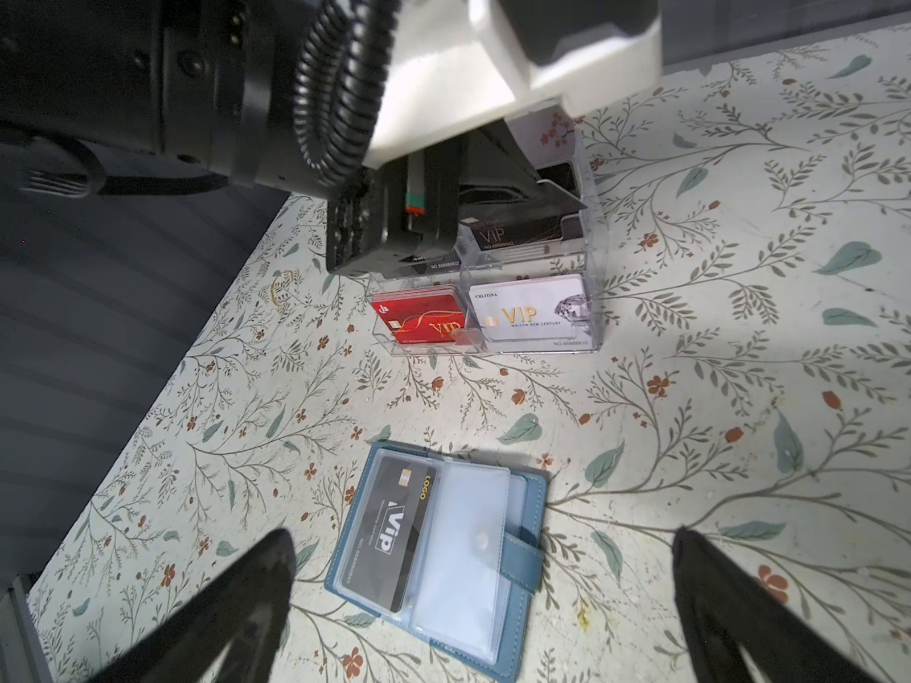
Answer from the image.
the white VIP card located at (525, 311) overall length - 8.5cm
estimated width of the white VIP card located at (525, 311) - 5.5cm
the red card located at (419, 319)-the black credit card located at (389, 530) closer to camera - the black credit card
